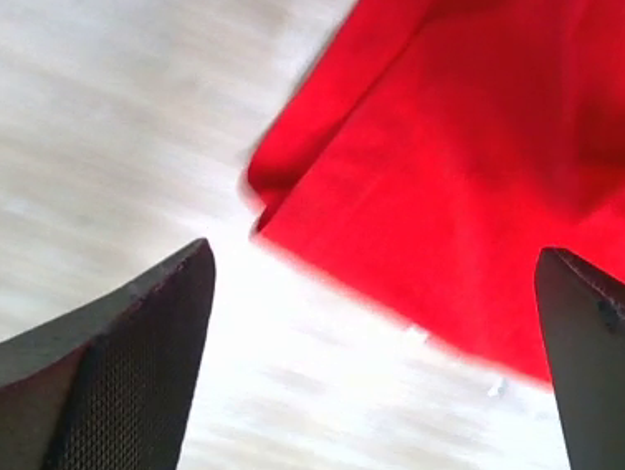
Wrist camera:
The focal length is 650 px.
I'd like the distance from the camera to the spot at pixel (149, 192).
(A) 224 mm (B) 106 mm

A

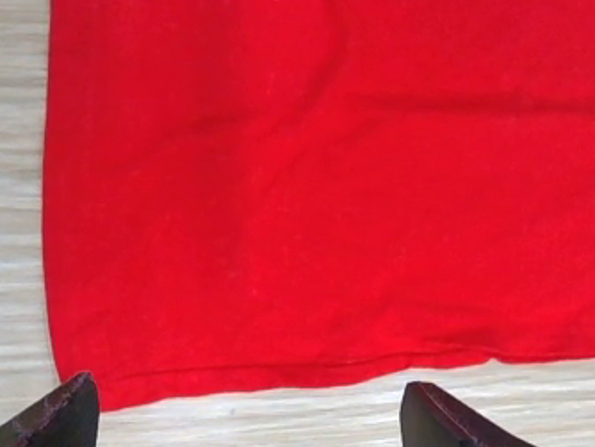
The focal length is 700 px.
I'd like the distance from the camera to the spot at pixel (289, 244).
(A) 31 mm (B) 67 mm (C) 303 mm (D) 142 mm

C

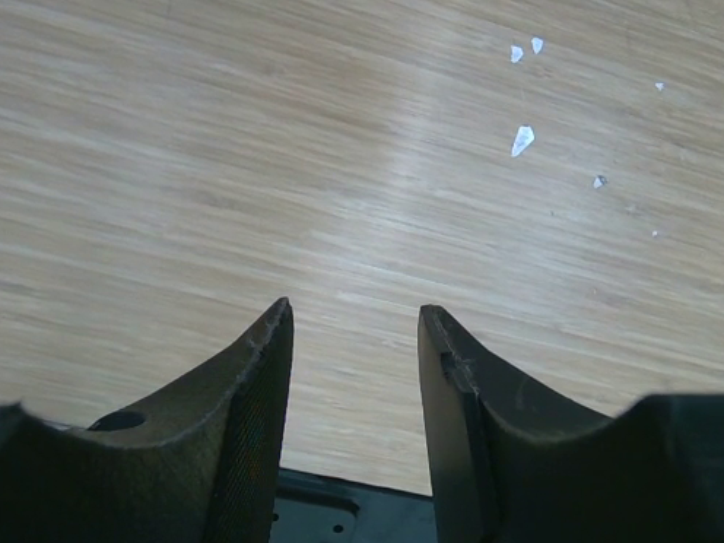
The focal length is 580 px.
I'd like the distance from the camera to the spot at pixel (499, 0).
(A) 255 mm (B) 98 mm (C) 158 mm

A

